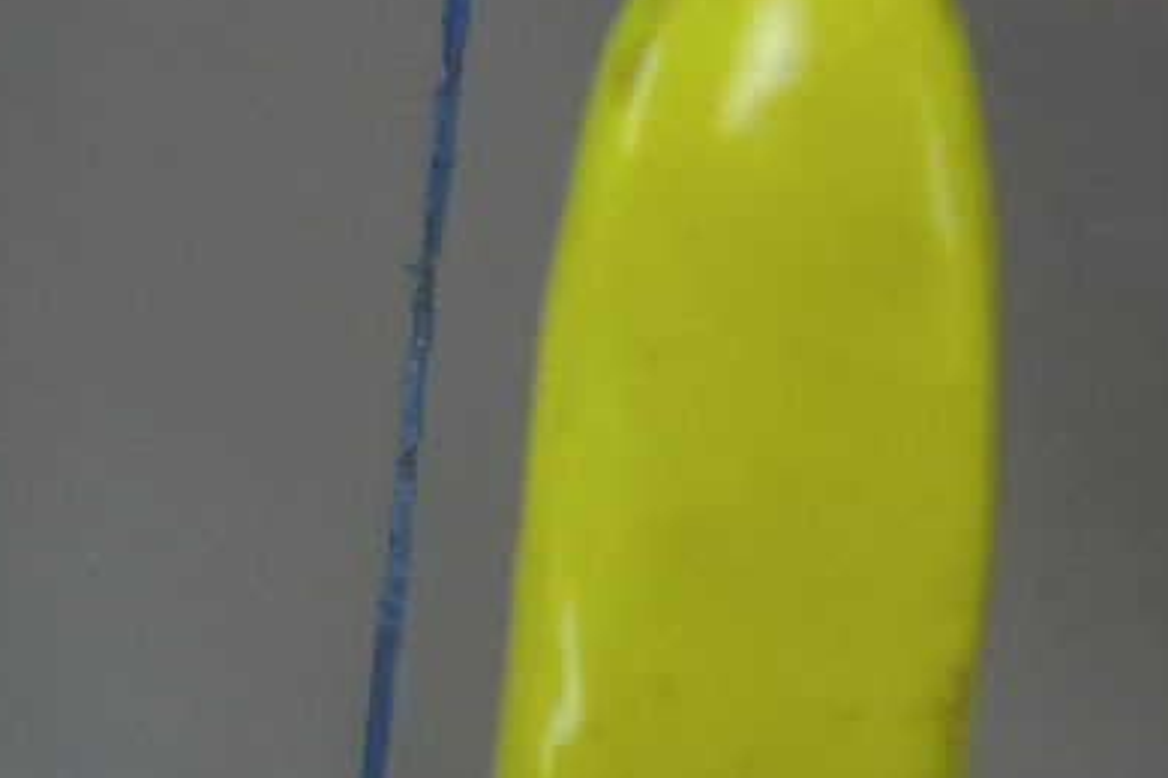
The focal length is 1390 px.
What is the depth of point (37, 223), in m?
0.549
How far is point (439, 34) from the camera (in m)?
0.459
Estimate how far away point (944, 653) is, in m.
0.107
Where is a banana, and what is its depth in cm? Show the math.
Pixel: (755, 551)
Edges: (528, 445), (991, 492)
Span in pixels = sqrt((991 - 528)^2 + (492 - 445)^2) = 465 px
Real span ≈ 3.7 cm
Depth = focal length * real span / span in pixels = 1390 * 3.7 / 465 = 11.1 cm
